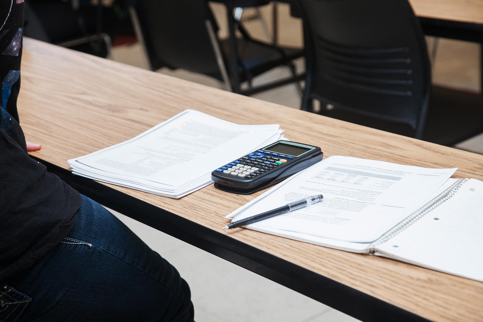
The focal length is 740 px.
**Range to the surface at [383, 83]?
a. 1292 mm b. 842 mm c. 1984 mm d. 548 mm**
c

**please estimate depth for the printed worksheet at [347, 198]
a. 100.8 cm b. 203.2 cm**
a

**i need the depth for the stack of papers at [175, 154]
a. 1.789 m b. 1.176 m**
b

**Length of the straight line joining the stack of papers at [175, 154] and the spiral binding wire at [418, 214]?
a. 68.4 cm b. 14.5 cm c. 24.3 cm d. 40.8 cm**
d

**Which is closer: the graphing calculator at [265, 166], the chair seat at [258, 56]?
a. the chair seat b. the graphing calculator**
b

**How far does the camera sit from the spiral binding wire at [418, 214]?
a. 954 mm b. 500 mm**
a

